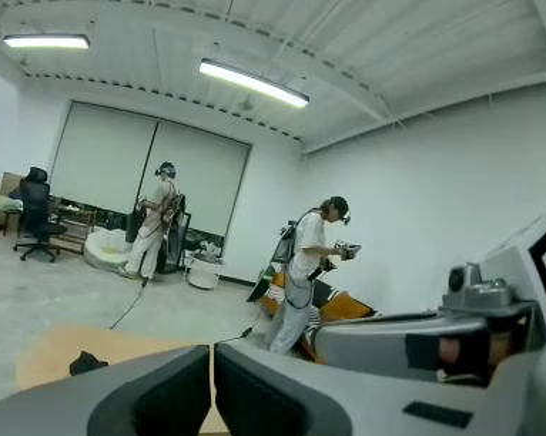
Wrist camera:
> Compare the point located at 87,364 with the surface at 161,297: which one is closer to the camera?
The point located at 87,364.
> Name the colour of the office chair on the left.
black
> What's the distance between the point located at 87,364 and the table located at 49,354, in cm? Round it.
Approx. 20 centimeters.
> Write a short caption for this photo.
Two people wearing equipment in a white room
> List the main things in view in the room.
two people, office chair, window blinds, ceiling lights, beanbag
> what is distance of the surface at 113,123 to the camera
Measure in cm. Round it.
Approx. 297 centimeters.
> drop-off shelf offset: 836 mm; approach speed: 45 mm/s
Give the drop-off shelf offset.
836 mm
